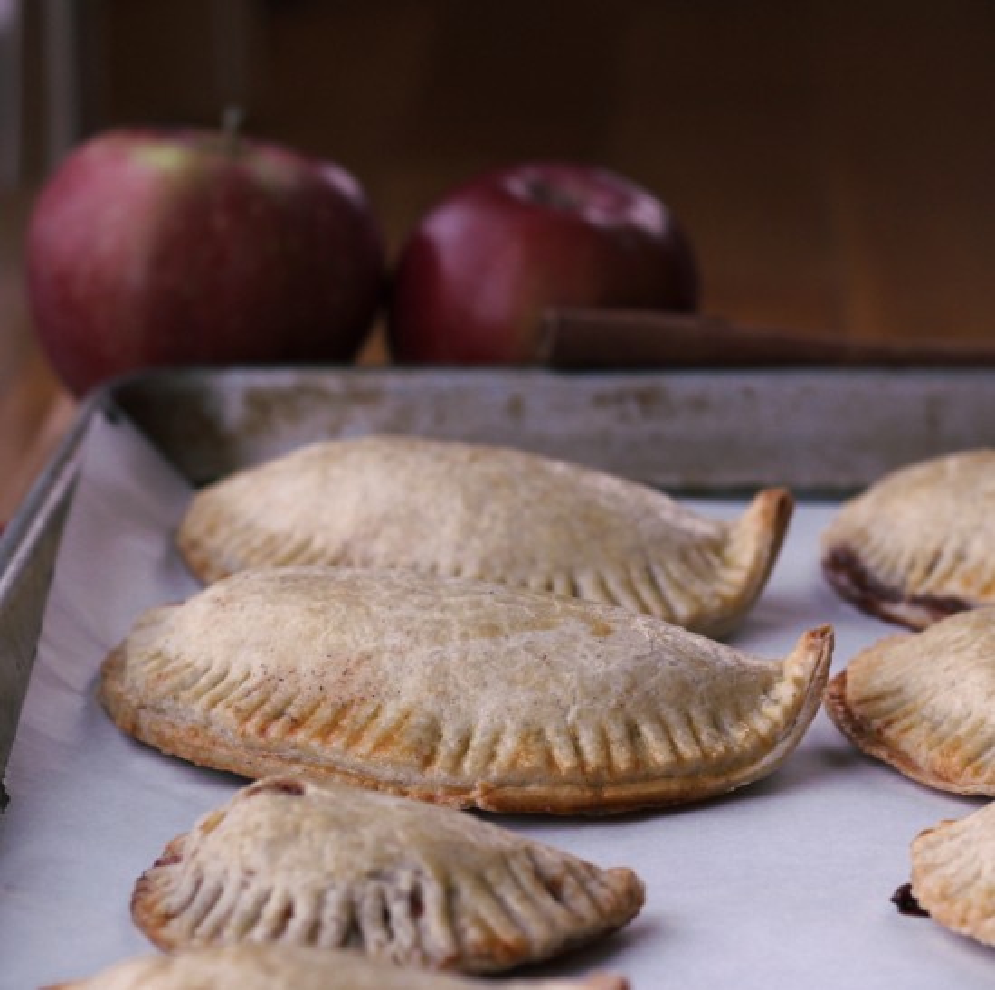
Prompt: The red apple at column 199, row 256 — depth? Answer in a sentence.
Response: The camera's distance to the red apple at column 199, row 256 comes out to 72.1 cm.

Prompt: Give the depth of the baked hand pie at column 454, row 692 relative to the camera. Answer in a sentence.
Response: From where the picture was taken, the baked hand pie at column 454, row 692 is about 49.9 cm away.

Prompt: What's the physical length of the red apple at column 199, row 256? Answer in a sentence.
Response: Tip to tip, the red apple at column 199, row 256 measures about 8.5 cm.

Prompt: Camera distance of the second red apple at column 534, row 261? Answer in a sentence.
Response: Seen from the camera, the second red apple at column 534, row 261 lies at a depth of 73.4 cm.

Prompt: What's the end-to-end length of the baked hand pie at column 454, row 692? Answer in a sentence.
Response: At full length, the baked hand pie at column 454, row 692 measures close to 11.7 cm.

